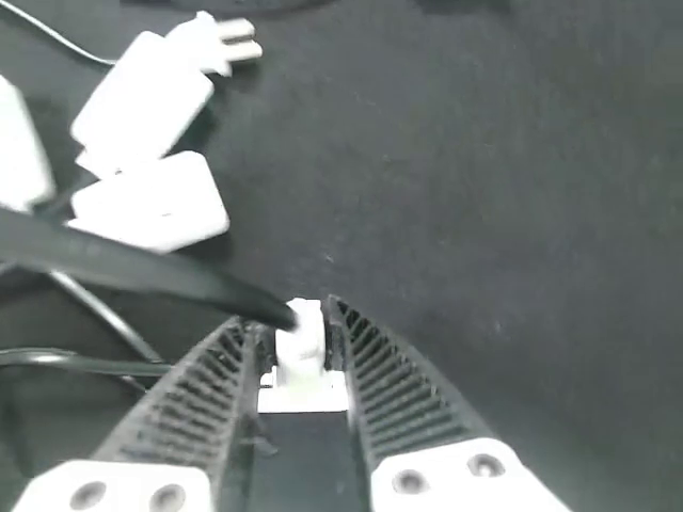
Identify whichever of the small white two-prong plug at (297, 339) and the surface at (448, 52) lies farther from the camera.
surface at (448, 52)
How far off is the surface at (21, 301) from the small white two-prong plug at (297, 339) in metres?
0.127
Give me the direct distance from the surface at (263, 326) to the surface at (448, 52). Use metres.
0.171
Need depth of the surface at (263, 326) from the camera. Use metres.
0.117
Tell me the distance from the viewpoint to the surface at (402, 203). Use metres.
0.209
